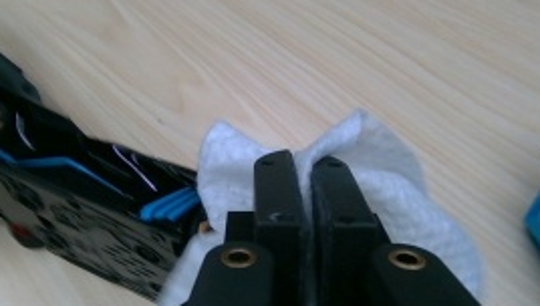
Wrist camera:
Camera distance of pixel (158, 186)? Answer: About 13 centimeters
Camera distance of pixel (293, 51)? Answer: About 27 centimeters
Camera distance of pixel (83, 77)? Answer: About 24 centimeters
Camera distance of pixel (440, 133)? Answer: About 23 centimeters
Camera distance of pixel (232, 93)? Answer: About 24 centimeters
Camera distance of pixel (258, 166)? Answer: About 10 centimeters
